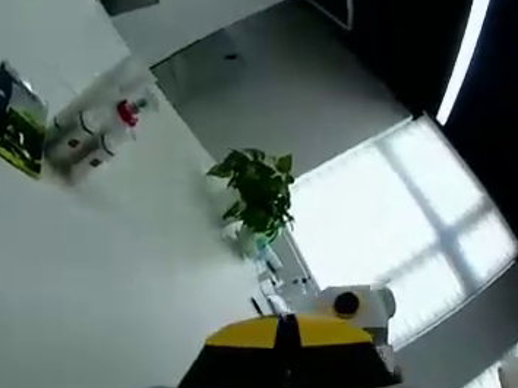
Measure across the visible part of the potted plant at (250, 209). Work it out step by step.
Actual span ≈ 43.9 cm
Endpoints: (250, 150), (250, 251)
Span in the image = 251 - 150 = 101 px
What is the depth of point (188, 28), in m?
2.665
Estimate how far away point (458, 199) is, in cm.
248.0
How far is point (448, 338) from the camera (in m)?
1.974
